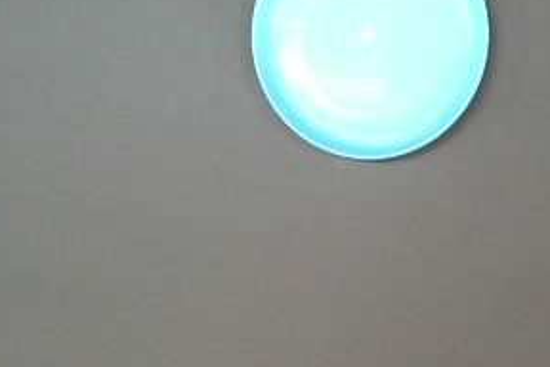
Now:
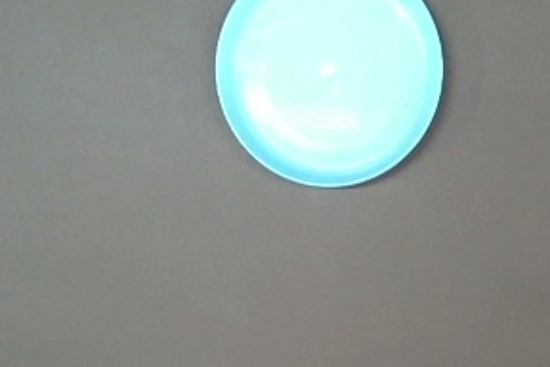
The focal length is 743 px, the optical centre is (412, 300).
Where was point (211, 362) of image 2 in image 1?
[216, 325]
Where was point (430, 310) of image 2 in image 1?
[446, 296]
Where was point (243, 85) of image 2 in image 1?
[279, 43]
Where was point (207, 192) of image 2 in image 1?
[230, 150]
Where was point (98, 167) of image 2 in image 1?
[120, 112]
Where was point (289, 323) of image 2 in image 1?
[300, 294]
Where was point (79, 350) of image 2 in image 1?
[82, 299]
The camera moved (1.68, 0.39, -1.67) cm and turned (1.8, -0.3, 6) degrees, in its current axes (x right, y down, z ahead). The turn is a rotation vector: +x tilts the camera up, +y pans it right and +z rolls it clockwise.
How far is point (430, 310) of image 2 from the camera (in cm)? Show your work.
Same point in image 1: (446, 296)
Lens distortion: small
With the camera's turn undone = (446, 296) rotated by (-1.8, 0.3, -6) degrees = (451, 316)
Shift in x = 451 − 430 = 21 px
Pixels from centre = 451 − 412 = 39 px
Depth = (focal length × move right − pixels from centre × move ahead) ÷ shift = (743 × 1.68 − 39 × (-1.67)) ÷ 21 = (1248.24 − (-65.13)) ÷ 21 = 1313.37 ÷ 21 = 62.5 cm
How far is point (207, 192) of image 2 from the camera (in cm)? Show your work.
Same point in image 1: (230, 150)
Lens distortion: small
With the camera's turn undone = (230, 150) rotated by (-1.8, 0.3, -6) degrees = (222, 194)
Shift in x = 222 − 207 = 15 px
Pixels from centre = 222 − 412 = -190 px
Depth = (focal length × move right − pixels from centre × move ahead) ÷ shift = (743 × 1.68 − (-190) × (-1.67)) ÷ 15 = (1248.24 − 317.3) ÷ 15 = 930.94 ÷ 15 = 62.1 cm
